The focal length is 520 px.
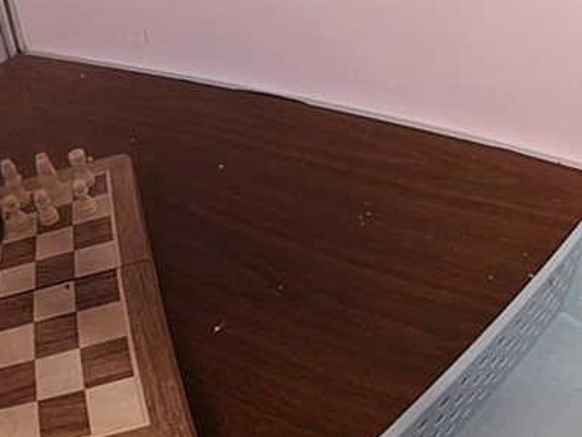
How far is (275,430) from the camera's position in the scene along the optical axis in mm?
276

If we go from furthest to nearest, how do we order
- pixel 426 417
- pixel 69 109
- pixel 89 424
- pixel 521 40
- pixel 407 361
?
1. pixel 69 109
2. pixel 521 40
3. pixel 407 361
4. pixel 89 424
5. pixel 426 417

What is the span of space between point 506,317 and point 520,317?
0.018 m

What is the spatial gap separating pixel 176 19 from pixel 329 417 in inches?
19.99

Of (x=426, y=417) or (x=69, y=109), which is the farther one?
(x=69, y=109)

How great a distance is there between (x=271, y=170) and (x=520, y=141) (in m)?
0.257

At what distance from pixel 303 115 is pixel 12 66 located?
0.490 metres

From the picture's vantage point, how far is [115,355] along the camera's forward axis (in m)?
0.287

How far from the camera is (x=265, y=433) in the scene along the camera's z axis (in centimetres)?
27.5

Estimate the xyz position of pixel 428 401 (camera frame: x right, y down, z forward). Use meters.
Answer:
(0.054, 0.074, 0.194)

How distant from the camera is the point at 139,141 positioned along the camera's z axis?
505 millimetres

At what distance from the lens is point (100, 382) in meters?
0.273

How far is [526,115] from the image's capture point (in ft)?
1.550

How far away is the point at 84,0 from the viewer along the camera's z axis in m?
0.648

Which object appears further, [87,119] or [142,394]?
[87,119]

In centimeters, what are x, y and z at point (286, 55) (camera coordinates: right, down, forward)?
(-0.7, -18.1, 56.1)

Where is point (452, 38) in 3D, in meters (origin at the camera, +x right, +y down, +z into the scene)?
(0.155, -0.173, 0.462)

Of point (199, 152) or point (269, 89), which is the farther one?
point (269, 89)

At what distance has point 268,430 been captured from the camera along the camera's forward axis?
0.276m

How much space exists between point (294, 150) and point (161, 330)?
23.7cm

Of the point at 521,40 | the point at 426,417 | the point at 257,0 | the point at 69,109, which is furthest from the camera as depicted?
the point at 69,109

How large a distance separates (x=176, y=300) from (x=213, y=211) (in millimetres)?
94

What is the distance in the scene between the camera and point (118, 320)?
308 mm
